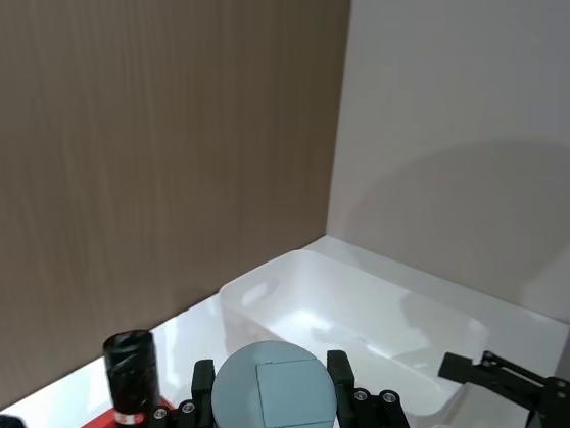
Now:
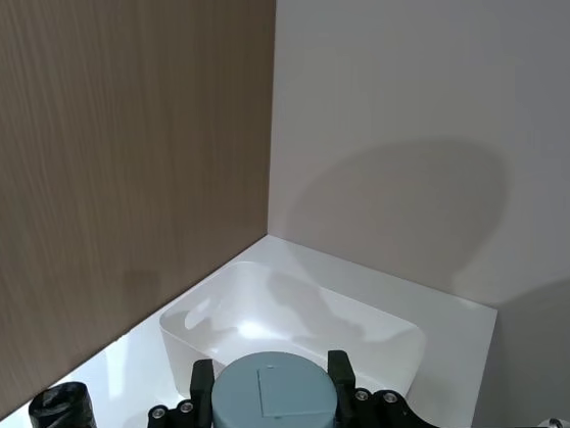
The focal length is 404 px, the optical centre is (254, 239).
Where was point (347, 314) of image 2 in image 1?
[405, 307]
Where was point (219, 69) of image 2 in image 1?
[292, 65]
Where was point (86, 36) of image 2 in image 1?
[176, 24]
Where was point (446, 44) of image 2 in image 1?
[529, 41]
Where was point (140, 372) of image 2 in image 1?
[196, 345]
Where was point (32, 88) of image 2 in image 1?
[127, 67]
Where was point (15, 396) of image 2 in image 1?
[84, 352]
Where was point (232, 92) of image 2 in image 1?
[303, 88]
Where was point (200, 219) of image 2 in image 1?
[263, 208]
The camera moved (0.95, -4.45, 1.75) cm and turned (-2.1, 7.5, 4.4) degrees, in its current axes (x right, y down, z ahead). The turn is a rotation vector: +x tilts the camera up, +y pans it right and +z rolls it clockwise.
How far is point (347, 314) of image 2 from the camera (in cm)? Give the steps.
Same point in image 1: (405, 307)
Lens distortion: small
Without the rotation = (405, 307) rotated by (2.1, -7.5, -4.4) degrees = (351, 280)
Disparity in y = 280 - 314 = -34 px
Pixels from centre = 280 - 239 = 41 px
Depth = (focal length × move down - pixels from centre × move ahead) / disparity = (404 × (-4.45) - 41 × 1.75) / (-34) = (-1797.8 - 71.75) / (-34) = -1869.55 / (-34) = 55.0 cm
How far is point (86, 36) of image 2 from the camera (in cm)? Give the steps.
Same point in image 1: (176, 24)
Lens distortion: small
Without the rotation = (176, 24) rotated by (2.1, -7.5, -4.4) degrees = (99, 5)
Disparity in y = 5 - 36 = -31 px
Pixels from centre = 5 - 239 = -234 px
Depth = (focal length × move down - pixels from centre × move ahead) / disparity = (404 × (-4.45) - (-234) × 1.75) / (-31) = (-1797.8 - (-409.5)) / (-31) = -1388.3 / (-31) = 44.8 cm
